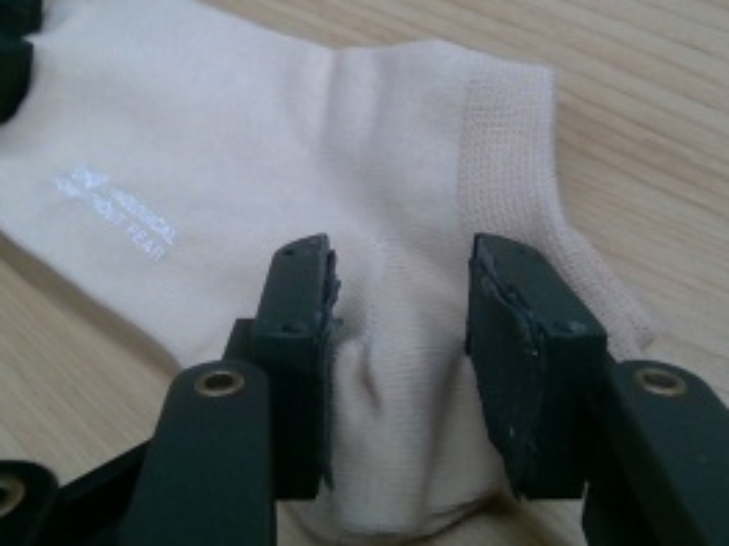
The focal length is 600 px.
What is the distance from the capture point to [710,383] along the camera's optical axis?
102 millimetres

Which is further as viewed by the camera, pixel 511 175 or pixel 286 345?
pixel 511 175

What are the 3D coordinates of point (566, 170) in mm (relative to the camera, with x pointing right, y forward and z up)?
(43, 127, 22)

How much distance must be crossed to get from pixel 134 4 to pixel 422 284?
12.5cm

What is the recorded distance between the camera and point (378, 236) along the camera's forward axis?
0.333ft

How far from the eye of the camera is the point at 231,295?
0.338ft

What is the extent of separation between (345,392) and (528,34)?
0.107 metres

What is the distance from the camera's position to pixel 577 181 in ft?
0.412

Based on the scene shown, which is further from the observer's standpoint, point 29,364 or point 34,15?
point 34,15

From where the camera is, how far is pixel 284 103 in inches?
5.14

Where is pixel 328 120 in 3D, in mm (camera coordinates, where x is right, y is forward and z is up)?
(-7, 121, 31)

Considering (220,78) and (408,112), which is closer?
(408,112)

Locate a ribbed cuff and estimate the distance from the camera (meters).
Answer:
(508, 148), 0.095 meters

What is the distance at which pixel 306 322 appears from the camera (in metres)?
0.072

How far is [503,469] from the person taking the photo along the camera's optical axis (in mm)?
85

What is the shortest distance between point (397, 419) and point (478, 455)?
0.041 ft

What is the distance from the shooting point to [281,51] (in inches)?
5.67
